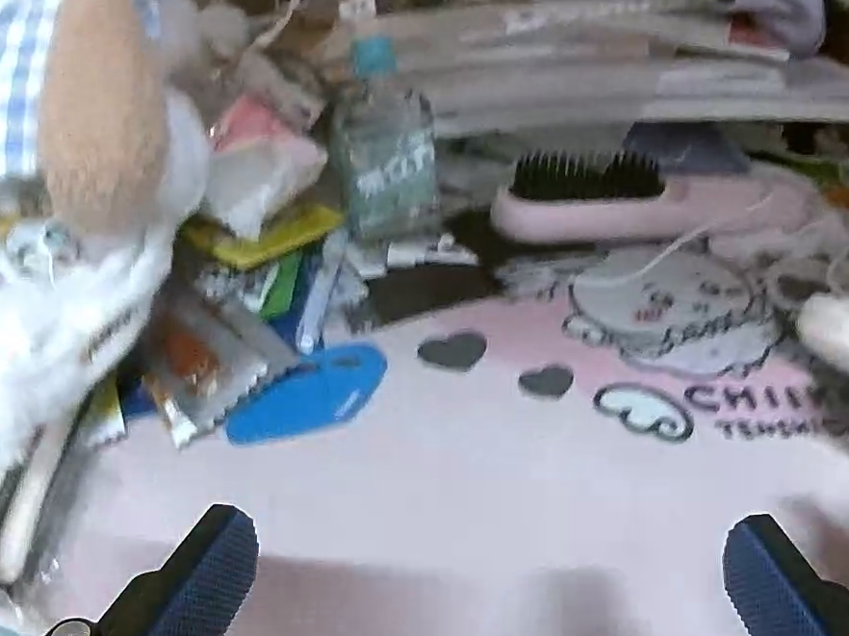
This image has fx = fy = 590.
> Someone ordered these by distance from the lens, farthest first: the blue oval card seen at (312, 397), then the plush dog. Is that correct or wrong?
correct
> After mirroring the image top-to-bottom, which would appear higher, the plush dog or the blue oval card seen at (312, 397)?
the blue oval card
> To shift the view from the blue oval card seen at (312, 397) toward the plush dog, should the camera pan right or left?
left
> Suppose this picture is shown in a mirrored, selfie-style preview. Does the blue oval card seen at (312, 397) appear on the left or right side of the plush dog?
left
